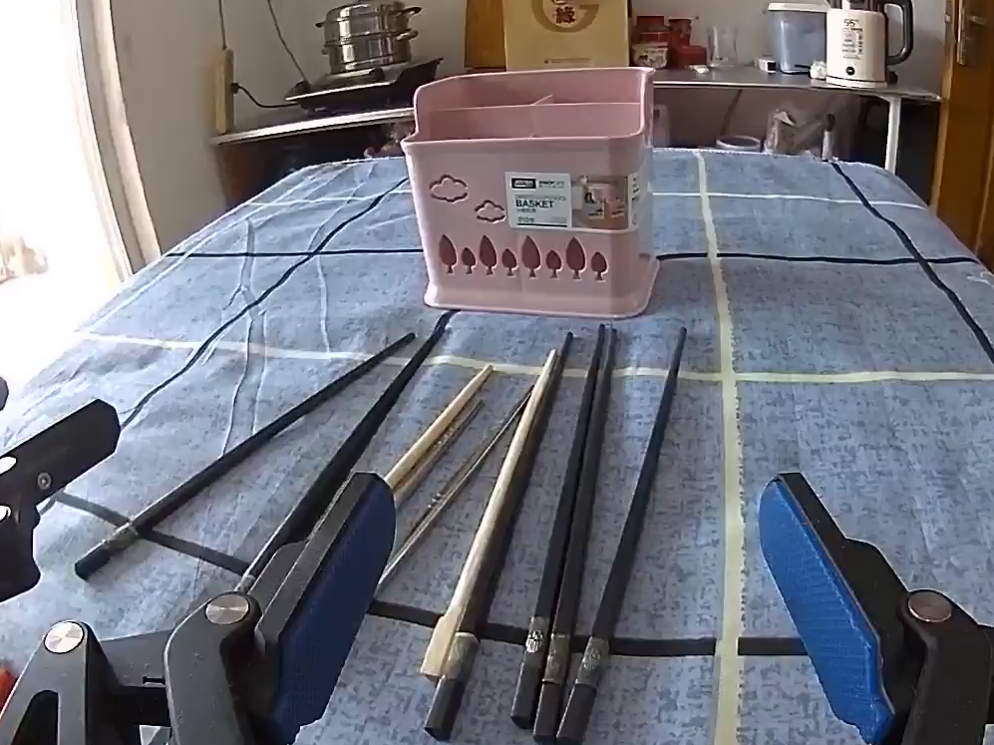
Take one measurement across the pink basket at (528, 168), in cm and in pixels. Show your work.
True size ≈ 14.3 cm
Edge pixels: (413, 197), (648, 191)
Size in the image = √((648 - 413)² + (197 - 191)²) = 235 px
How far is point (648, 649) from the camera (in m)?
0.17
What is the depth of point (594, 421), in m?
0.28
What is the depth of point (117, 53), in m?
1.05
